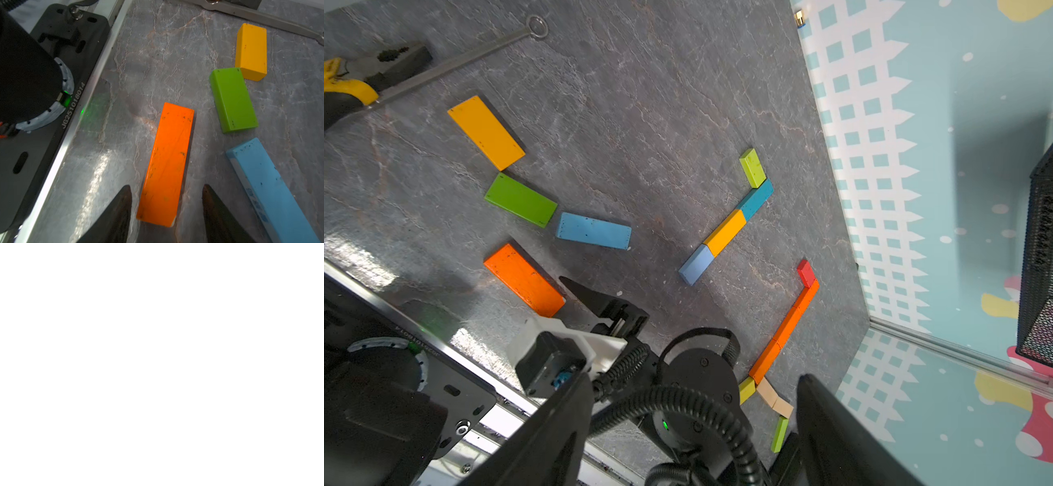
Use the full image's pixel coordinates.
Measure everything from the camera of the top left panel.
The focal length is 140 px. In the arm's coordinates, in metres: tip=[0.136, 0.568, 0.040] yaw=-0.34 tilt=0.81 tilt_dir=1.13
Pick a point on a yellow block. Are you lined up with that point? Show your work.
Yellow block: at (251, 49)
Going straight down, the gripper lands at: (166, 193)
Offset right in the image ≈ 0.093 m
Offset up in the image ≈ 0.134 m
Image right, in the arm's axes = (cos(yaw), sin(yaw)) = (cos(-0.34), sin(-0.34)) = (0.943, -0.333)
Image up, in the arm's axes = (-sin(yaw), cos(yaw)) = (0.333, 0.943)
Move = offset right × image right + offset up × image up = 0.093 × (0.943, -0.333) + 0.134 × (0.333, 0.943) = (0.132, 0.095) m
Goal = tip + move = (0.136, 0.568) + (0.132, 0.095) = (0.268, 0.663) m
Distance to move = √(0.132² + 0.095²) = 0.163 m
Lined up (within 0.02 m)? 0.163 ≥ 0.02, so no
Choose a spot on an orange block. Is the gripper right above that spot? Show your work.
Orange block: at (171, 160)
Going straight down, the gripper lands at: (166, 193)
Offset right in the image ≈ 0.004 m
Offset up in the image ≈ 0.023 m
Image right, in the arm's axes = (cos(yaw), sin(yaw)) = (cos(-0.34), sin(-0.34)) = (0.943, -0.333)
Image up, in the arm's axes = (-sin(yaw), cos(yaw)) = (0.333, 0.943)
Move = offset right × image right + offset up × image up = 0.004 × (0.943, -0.333) + 0.023 × (0.333, 0.943) = (0.011, 0.020) m
Goal = tip + move = (0.136, 0.568) + (0.011, 0.020) = (0.147, 0.588) m
Distance to move = √(0.011² + 0.020²) = 0.023 m
Lined up (within 0.02 m)? 0.023 ≥ 0.02, so no
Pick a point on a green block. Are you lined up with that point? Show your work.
Green block: at (233, 99)
Going straight down, the gripper lands at: (166, 193)
Offset right in the image ≈ 0.064 m
Offset up in the image ≈ 0.077 m
Image right, in the arm's axes = (cos(yaw), sin(yaw)) = (cos(-0.34), sin(-0.34)) = (0.943, -0.333)
Image up, in the arm's axes = (-sin(yaw), cos(yaw)) = (0.333, 0.943)
Move = offset right × image right + offset up × image up = 0.064 × (0.943, -0.333) + 0.077 × (0.333, 0.943) = (0.086, 0.051) m
Goal = tip + move = (0.136, 0.568) + (0.086, 0.051) = (0.222, 0.619) m
Distance to move = √(0.086² + 0.051²) = 0.100 m
Lined up (within 0.02 m)? 0.100 ≥ 0.02, so no
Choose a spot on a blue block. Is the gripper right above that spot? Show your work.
Blue block: at (271, 190)
Going straight down, the gripper lands at: (166, 193)
Offset right in the image ≈ 0.086 m
Offset up in the image ≈ 0.002 m
Image right, in the arm's axes = (cos(yaw), sin(yaw)) = (cos(-0.34), sin(-0.34)) = (0.943, -0.333)
Image up, in the arm's axes = (-sin(yaw), cos(yaw)) = (0.333, 0.943)
Move = offset right × image right + offset up × image up = 0.086 × (0.943, -0.333) + 0.002 × (0.333, 0.943) = (0.082, -0.027) m
Goal = tip + move = (0.136, 0.568) + (0.082, -0.027) = (0.218, 0.541) m
Distance to move = √(0.082² + (-0.027)²) = 0.086 m
Lined up (within 0.02 m)? 0.086 ≥ 0.02, so no
